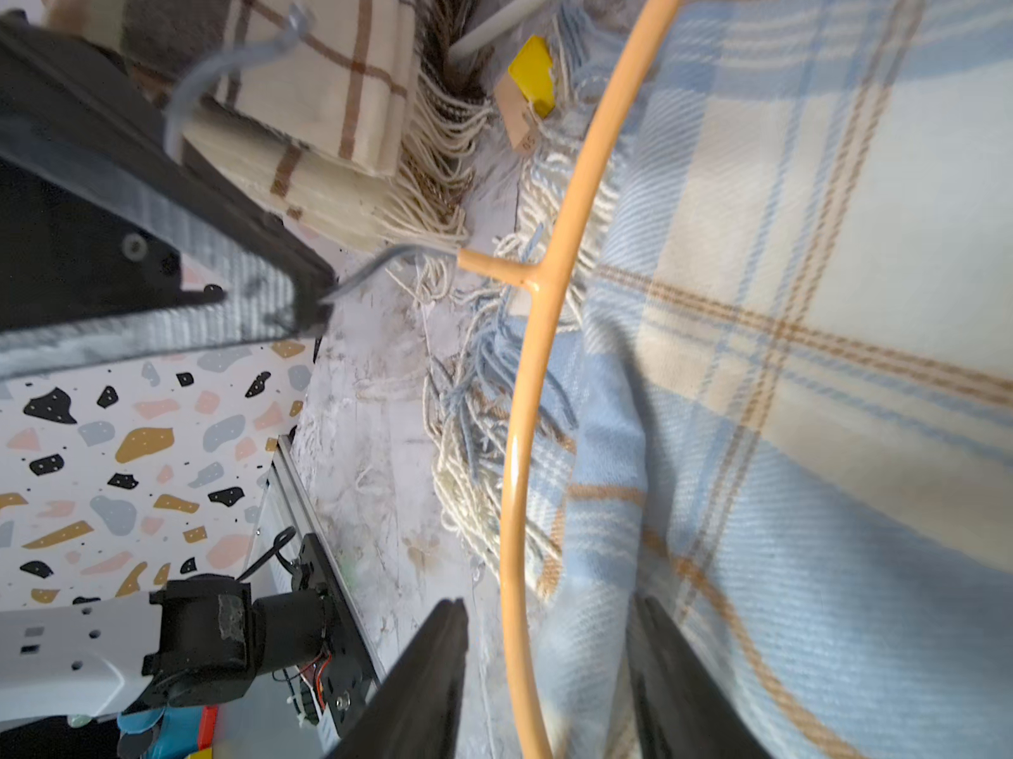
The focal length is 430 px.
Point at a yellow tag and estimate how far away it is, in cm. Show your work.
Location: (529, 69)
Edge pixels: (520, 49), (554, 96)
Span in pixels = sqrt((554 - 520)^2 + (96 - 49)^2) = 58 px
True span: about 4.0 cm
Distance from the camera = focal length * true span / span in pixels = 430 * 4.0 / 58 = 29.7 cm
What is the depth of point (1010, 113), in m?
0.095
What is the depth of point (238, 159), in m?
0.270
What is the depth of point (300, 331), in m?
0.095
